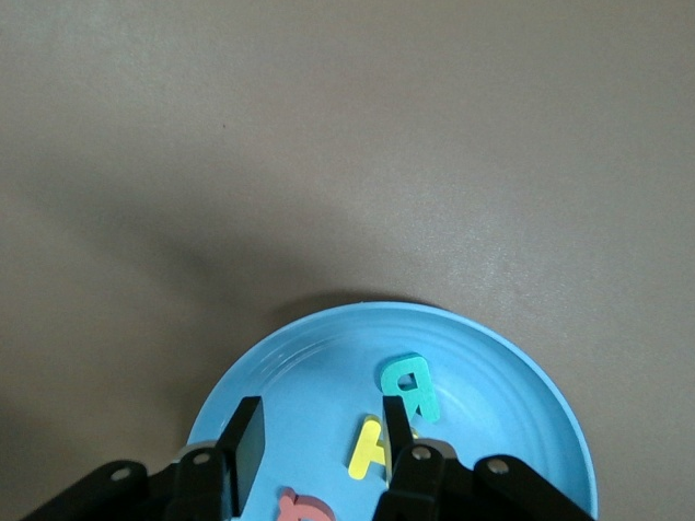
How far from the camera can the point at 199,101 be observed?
0.22 m

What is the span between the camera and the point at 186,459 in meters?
0.11

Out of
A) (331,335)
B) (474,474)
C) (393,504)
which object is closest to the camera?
(393,504)

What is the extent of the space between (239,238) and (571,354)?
0.18 m

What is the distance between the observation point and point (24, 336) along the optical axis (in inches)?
8.85

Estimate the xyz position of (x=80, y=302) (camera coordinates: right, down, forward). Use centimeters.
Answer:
(-14.1, 2.2, 22.3)

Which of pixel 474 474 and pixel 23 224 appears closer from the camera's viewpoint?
pixel 474 474

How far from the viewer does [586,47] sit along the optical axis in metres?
0.21

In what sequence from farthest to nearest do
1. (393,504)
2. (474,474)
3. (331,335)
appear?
(331,335) → (474,474) → (393,504)

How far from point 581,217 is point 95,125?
0.833 feet

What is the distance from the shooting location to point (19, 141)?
0.22m

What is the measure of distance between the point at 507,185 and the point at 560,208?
2.9 centimetres

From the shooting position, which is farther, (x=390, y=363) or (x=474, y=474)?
(x=390, y=363)

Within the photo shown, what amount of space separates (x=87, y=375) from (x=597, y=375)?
0.875 feet

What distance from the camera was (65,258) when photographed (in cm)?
22.3

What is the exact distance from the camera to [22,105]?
0.22 metres

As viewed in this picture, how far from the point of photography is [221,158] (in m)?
0.22

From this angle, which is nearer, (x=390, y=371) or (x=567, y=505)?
(x=567, y=505)

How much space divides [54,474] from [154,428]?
0.06 meters

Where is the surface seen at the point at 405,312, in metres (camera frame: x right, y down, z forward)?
(0.027, 0.024, 0.195)

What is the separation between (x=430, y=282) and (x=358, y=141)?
0.08m

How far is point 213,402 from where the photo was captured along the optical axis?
0.20 metres

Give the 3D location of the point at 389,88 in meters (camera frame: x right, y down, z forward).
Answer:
(0.021, -0.087, 0.213)
